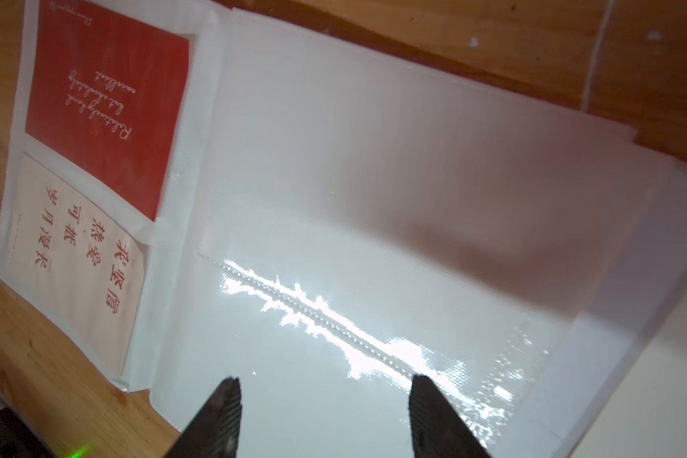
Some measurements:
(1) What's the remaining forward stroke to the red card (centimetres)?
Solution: Approx. 14 cm
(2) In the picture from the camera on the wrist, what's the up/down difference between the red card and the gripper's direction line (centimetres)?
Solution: Up: 7 cm
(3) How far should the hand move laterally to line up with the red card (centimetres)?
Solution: Left: 13 cm
